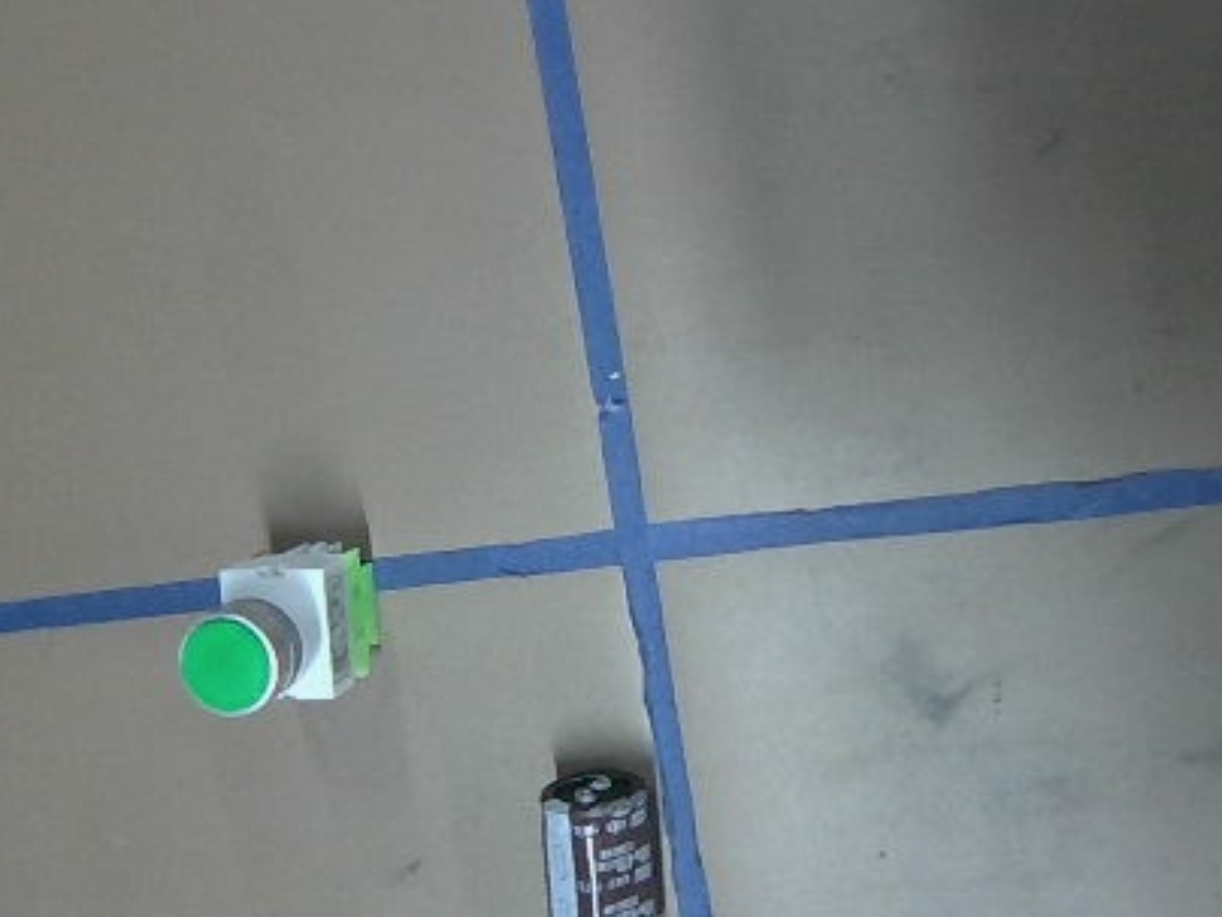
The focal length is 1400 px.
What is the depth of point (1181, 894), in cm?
39.2
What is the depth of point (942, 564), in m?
0.386
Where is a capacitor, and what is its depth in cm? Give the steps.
Location: (597, 812)
Edges: (549, 879), (660, 870)
Apparent size = sqrt((660 - 549)^2 + (879 - 870)^2) = 111 px
True size: about 3.1 cm
Distance = focal length * true size / apparent size = 1400 * 3.1 / 111 = 39.1 cm
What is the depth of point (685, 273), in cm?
38.2
